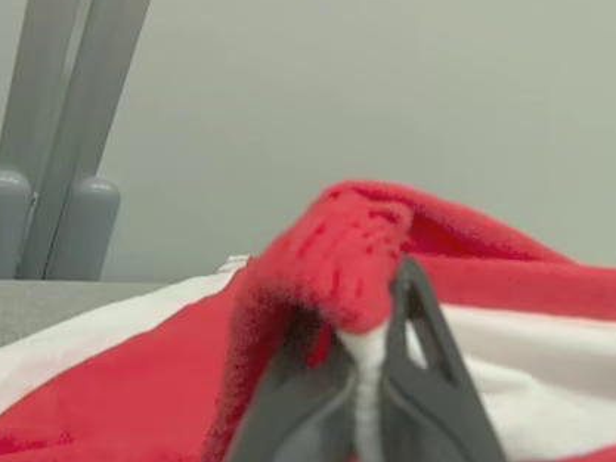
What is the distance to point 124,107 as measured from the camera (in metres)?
0.57

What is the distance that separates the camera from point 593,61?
2.417 feet

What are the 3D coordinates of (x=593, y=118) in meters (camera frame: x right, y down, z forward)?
(0.322, -0.127, 0.798)

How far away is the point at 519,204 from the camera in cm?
84.6

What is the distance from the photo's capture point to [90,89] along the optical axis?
0.55 m

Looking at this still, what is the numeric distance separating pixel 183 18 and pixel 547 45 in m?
0.36

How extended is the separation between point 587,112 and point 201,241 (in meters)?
0.45

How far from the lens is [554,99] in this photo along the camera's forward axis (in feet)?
2.47

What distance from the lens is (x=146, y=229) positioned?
65.4cm

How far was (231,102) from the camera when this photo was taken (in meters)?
0.60

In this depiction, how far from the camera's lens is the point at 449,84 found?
68.0cm

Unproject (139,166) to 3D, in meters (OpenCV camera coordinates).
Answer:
(-0.139, -0.054, 0.609)

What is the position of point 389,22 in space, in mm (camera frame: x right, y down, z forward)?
(70, -176, 610)

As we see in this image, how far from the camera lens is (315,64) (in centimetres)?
60.8

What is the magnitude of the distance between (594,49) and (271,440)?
0.75 m
